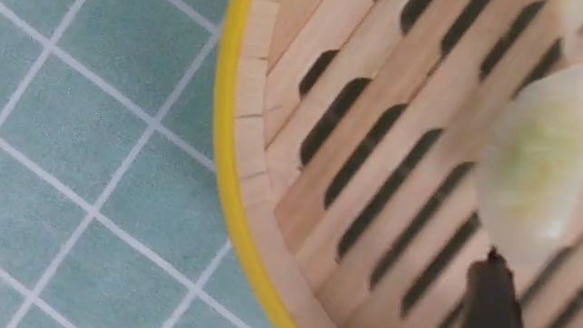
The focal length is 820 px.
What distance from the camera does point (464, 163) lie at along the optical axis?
0.268 m

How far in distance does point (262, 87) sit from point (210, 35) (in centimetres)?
5.5

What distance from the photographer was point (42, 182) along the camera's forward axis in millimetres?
331

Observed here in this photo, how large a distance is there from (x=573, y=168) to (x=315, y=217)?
8.6 centimetres

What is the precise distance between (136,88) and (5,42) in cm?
5.4

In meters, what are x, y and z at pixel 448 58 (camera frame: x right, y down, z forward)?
(0.051, -0.034, 0.265)

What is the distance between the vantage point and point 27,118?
0.330 m

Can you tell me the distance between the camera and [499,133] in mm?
261

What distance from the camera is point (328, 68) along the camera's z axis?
0.889ft

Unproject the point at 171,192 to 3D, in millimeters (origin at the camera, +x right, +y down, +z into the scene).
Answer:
(-45, 11, 319)

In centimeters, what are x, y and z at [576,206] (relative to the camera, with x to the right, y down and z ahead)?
(9.2, 1.4, 26.0)

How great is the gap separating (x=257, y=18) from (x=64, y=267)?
0.471ft

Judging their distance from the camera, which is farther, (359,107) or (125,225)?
(125,225)

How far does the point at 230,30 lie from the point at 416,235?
9.5 centimetres

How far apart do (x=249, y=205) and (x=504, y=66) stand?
0.306 ft

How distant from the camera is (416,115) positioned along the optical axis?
0.887 feet

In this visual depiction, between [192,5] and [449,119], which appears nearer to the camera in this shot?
[449,119]

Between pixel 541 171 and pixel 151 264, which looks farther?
pixel 151 264

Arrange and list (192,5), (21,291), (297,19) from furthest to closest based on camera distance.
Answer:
(21,291), (192,5), (297,19)

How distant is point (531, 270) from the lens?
0.264 metres

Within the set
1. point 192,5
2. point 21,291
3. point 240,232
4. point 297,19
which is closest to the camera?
point 240,232

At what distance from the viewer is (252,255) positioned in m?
0.243

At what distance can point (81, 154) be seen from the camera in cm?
32.6
